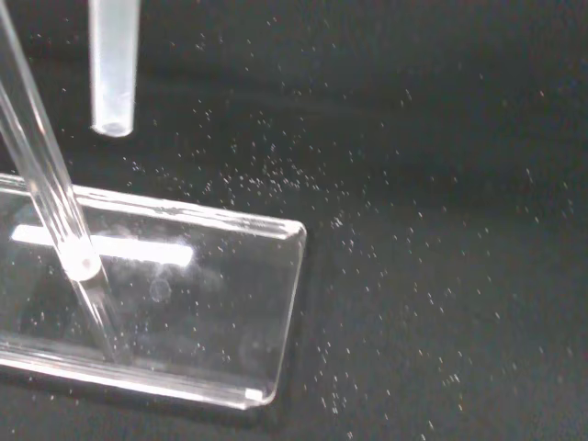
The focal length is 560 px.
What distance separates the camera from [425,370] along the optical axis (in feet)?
0.814

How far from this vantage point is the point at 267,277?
0.272 meters

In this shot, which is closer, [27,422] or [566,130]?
[27,422]

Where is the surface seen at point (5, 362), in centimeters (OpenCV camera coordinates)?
(-12.2, 5.9, 23.8)

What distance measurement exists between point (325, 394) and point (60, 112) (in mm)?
233

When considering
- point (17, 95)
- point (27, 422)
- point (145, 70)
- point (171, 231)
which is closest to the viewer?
point (17, 95)

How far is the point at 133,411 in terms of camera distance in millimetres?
228

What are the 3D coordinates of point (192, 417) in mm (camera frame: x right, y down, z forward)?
(-42, 79, 228)

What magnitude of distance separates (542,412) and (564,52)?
0.283m

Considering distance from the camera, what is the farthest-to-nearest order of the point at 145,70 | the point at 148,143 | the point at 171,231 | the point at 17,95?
the point at 145,70
the point at 148,143
the point at 171,231
the point at 17,95

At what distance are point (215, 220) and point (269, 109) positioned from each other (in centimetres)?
9.7

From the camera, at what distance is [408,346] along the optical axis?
255 millimetres

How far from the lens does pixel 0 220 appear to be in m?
0.284

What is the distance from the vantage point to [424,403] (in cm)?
23.8

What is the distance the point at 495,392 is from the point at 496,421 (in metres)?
0.013

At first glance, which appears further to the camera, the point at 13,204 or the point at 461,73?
the point at 461,73

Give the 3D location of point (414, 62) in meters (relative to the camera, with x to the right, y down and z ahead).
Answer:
(0.083, -0.111, 0.395)

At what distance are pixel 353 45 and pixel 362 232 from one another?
0.563 ft

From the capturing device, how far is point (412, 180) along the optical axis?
1.060 ft

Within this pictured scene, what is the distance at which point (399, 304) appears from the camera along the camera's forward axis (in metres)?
0.269

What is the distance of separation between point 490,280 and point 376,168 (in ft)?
0.298

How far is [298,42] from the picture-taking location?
403mm
